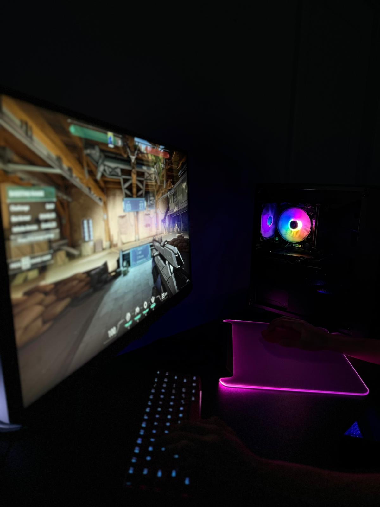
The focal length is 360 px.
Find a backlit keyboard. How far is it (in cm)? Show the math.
Position in the image: (161, 423)
Opposite edges: (151, 490), (178, 373)
Size in the image = √((178 - 151)² + (490 - 373)²) = 120 px
True size ≈ 22.0 cm
Distance from the camera = focal length × true size / size in the image = 360 × 22.0 / 120 = 66.0 cm
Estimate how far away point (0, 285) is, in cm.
48.0
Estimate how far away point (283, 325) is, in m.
0.989
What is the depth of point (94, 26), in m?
0.863
